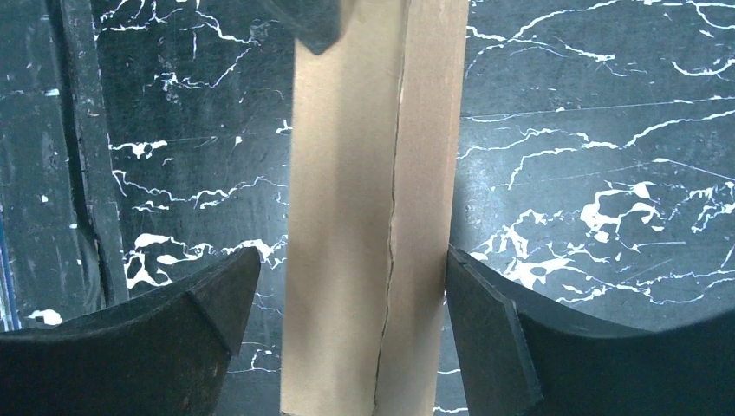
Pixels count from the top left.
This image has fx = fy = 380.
the spot at column 459, row 20 depth estimate: 13.7 centimetres
the spot at column 354, row 98 depth estimate: 12.4 centimetres
the spot at column 443, row 181 depth estimate: 13.8 centimetres
